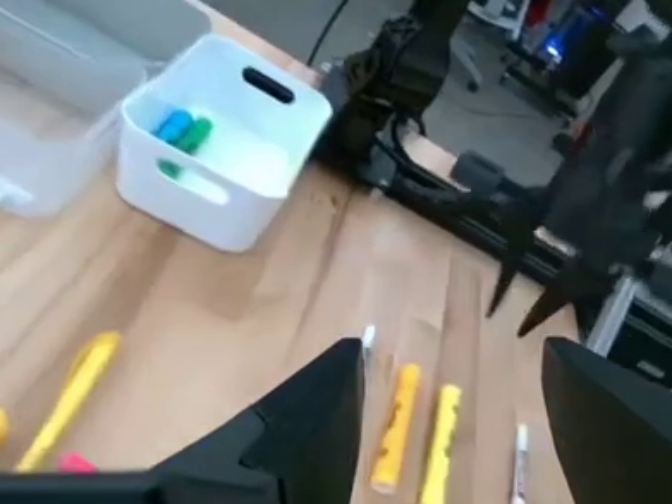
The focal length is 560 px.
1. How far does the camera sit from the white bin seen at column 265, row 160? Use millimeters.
591 mm.
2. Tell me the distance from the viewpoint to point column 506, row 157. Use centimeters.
297.2 cm.
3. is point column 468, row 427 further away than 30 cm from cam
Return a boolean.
True
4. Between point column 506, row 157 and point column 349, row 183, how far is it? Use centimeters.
253.5 cm.
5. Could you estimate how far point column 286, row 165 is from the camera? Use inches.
23.4 in.
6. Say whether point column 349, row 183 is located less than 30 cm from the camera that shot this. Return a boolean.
False
